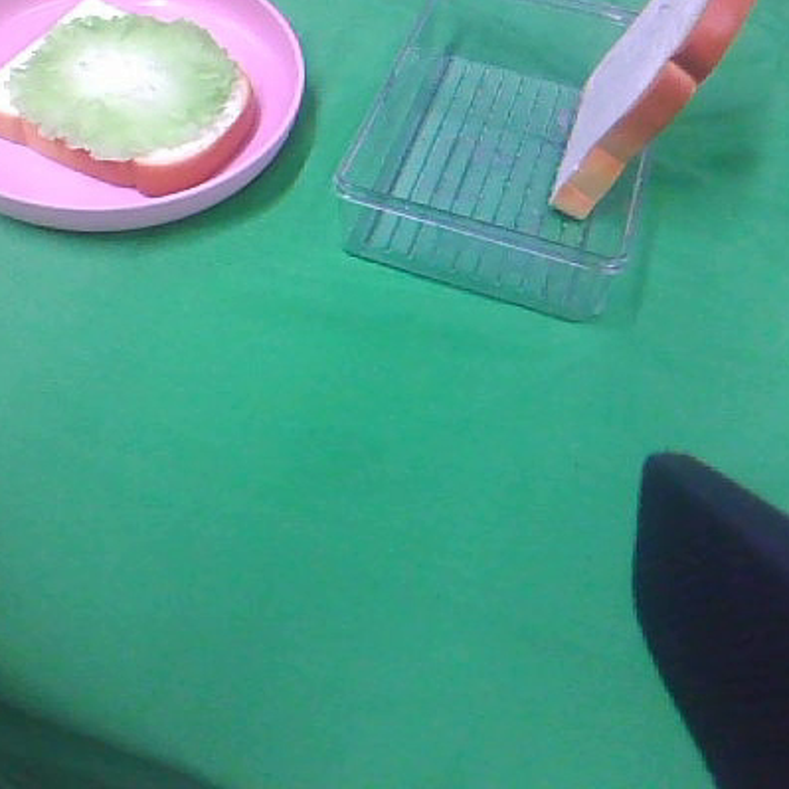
Q: Quick one: in the hand's frame, is the orange crust at 726,8 up or down from the tool line, and how far, in cm? Round it. Return JSON. Positive means down.
A: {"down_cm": -3}
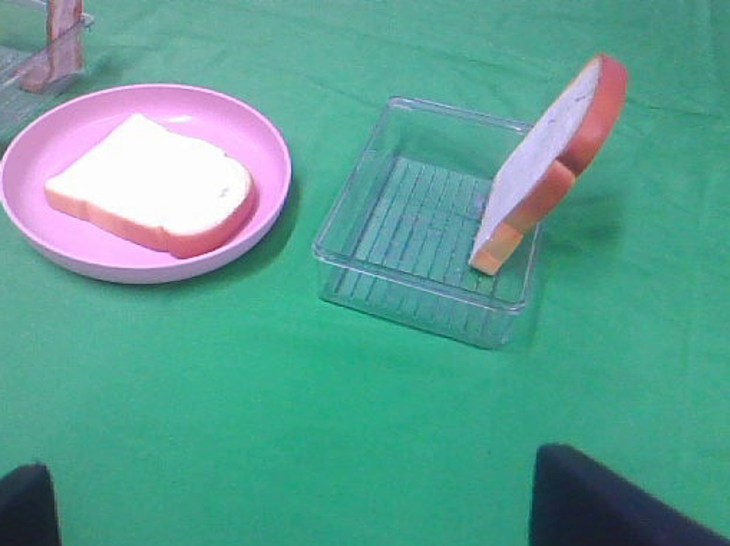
Q: Quick one: in the hand's frame, is the orange crust at 597,122 up or down from the tool line, and how far, in cm? Round it. Return JSON. Positive means down.
A: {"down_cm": -3}
